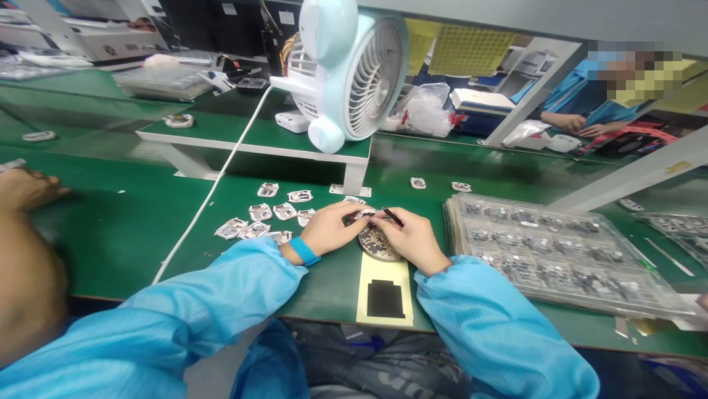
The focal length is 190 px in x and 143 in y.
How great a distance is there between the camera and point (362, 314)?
0.913 ft

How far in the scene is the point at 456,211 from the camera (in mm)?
388

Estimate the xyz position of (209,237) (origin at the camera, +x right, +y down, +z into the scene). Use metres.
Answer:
(-0.254, 0.087, 0.345)

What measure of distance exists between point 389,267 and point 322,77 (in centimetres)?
37.7

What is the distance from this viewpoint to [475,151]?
757mm

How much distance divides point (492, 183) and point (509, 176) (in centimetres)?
8.0

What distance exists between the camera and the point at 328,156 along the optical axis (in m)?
0.337

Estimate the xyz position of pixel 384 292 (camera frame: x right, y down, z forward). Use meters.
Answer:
(0.048, 0.196, 0.302)

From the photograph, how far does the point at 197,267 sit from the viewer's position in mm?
329

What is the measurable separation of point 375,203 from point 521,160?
667mm

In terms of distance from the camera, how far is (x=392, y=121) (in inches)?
28.14

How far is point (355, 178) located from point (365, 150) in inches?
3.00

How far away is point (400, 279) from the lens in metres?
0.318

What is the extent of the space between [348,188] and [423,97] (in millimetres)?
542

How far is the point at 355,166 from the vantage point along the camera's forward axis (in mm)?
370

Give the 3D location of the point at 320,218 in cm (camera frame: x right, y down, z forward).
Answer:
(-5.1, 3.9, 29.9)

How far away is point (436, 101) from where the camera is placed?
65.9 centimetres

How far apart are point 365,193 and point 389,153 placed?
420 millimetres
